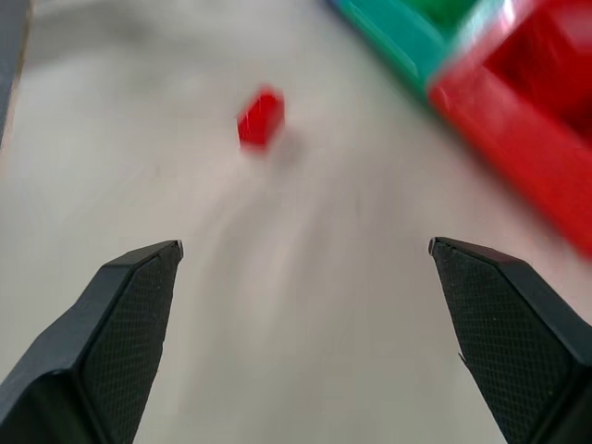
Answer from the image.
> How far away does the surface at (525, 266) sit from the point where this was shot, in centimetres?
It's 7.3 cm away.
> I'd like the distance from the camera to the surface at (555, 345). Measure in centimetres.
Maybe 5.8 cm.
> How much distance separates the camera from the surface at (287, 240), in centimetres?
Approximately 17.5 cm.
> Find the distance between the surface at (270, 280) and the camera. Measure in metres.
About 0.161 m from the camera.
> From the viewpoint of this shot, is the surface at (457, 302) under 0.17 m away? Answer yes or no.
yes
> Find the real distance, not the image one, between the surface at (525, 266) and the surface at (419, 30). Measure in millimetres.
I'd say 179 mm.
